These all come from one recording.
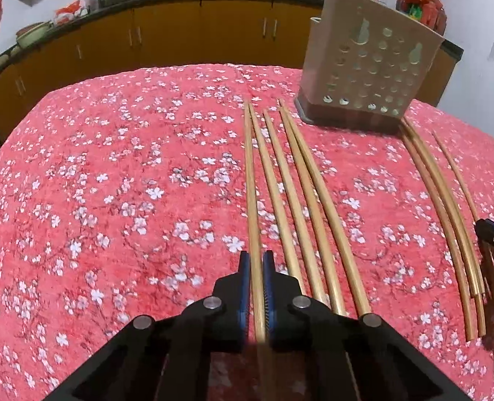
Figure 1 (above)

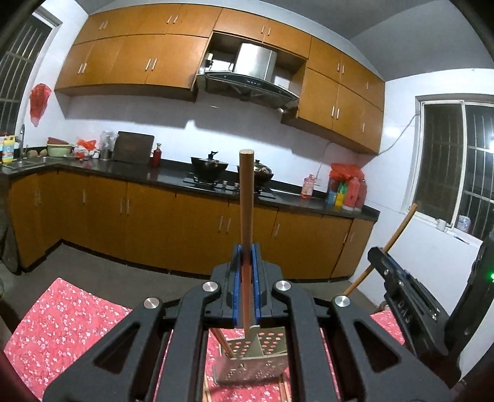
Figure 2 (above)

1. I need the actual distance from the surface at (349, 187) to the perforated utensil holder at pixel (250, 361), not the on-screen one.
Around 1971mm.
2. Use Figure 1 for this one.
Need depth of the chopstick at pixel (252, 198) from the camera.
157mm, roughly.
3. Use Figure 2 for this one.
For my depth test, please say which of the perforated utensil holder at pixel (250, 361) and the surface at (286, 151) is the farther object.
The surface at (286, 151), by depth.
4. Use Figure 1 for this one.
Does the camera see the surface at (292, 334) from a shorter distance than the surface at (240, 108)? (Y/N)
Y
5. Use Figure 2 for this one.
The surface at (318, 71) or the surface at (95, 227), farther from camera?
The surface at (318, 71) is further away.
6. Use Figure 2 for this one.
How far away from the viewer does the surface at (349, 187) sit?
That's 1811mm.
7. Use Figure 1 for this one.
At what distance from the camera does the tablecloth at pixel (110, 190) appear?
Approximately 155mm.
